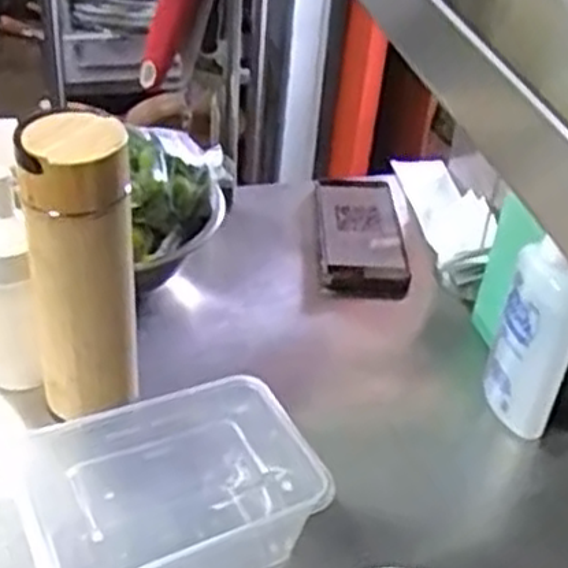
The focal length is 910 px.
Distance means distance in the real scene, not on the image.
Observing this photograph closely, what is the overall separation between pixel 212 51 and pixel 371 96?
1.236 m

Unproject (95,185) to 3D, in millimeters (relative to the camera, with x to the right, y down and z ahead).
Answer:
(-112, -58, 533)

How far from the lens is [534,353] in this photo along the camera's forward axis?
25.27 inches

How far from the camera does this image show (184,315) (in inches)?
34.29

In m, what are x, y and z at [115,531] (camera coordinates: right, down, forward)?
(-0.109, 0.161, 0.591)

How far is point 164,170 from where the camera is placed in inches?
27.82

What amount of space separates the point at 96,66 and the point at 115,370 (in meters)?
1.386

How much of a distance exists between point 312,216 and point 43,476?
1.409ft

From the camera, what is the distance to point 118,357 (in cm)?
63.9

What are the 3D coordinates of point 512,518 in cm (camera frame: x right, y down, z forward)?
(16.8, 17.3, 68.7)

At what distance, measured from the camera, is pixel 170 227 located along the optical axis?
0.726m

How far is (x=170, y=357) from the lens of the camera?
32.84 inches

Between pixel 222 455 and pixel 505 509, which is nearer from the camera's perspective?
pixel 222 455

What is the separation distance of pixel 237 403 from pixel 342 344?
0.858 ft

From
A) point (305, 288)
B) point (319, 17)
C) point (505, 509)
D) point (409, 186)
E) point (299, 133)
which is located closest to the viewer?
point (505, 509)

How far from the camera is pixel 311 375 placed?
841 mm

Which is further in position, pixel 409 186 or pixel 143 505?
pixel 409 186

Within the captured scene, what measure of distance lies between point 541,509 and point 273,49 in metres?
1.404

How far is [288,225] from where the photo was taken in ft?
3.069

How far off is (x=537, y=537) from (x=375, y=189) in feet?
1.243

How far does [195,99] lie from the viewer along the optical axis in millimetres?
859

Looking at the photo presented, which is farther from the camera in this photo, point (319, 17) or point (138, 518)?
point (319, 17)

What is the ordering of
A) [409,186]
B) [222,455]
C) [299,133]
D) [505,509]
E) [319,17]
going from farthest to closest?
1. [299,133]
2. [319,17]
3. [409,186]
4. [505,509]
5. [222,455]
